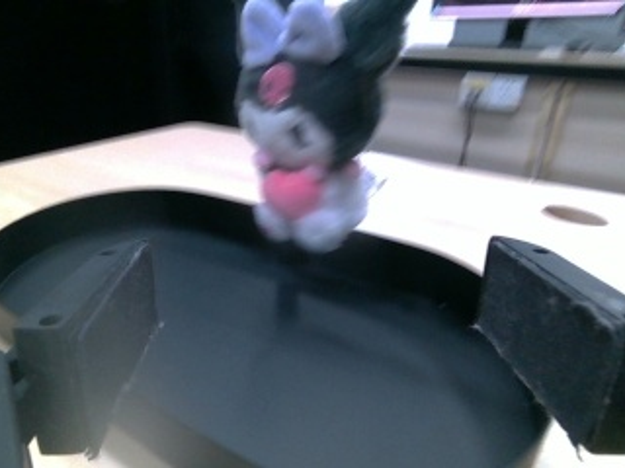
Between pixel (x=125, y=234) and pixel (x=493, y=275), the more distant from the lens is pixel (x=125, y=234).
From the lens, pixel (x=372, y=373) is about 189 mm away.
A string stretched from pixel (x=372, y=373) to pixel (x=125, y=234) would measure 207 mm.
